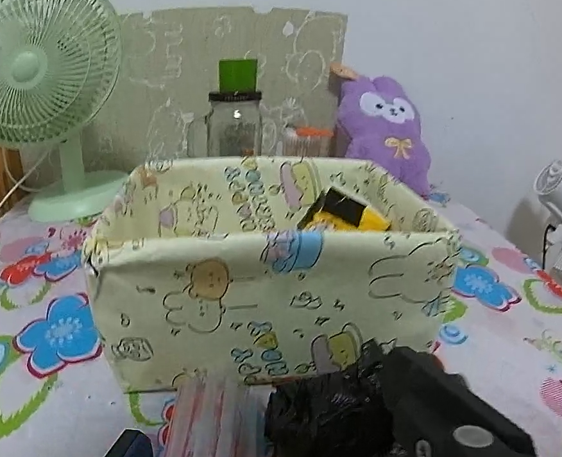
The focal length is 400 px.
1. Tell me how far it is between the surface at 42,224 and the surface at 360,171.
40.1cm
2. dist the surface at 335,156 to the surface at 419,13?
32.0cm
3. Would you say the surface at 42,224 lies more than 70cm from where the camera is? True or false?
false
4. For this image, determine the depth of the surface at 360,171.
32.7cm
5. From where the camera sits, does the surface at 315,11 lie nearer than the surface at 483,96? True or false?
true
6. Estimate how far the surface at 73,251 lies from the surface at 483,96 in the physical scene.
74.8cm
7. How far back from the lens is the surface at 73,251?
38.4cm
